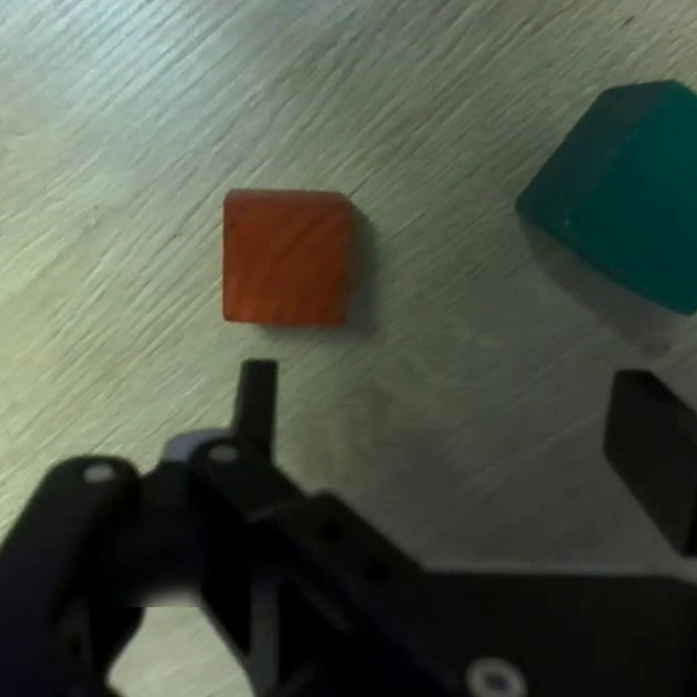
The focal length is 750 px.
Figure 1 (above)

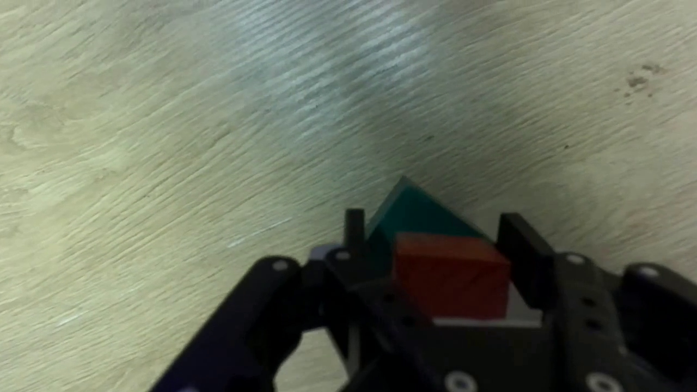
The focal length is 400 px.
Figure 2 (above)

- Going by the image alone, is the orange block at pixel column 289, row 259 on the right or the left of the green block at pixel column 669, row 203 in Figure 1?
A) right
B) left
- B
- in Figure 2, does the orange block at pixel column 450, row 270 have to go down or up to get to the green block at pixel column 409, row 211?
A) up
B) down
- A
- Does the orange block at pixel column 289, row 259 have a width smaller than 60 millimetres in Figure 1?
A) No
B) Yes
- B
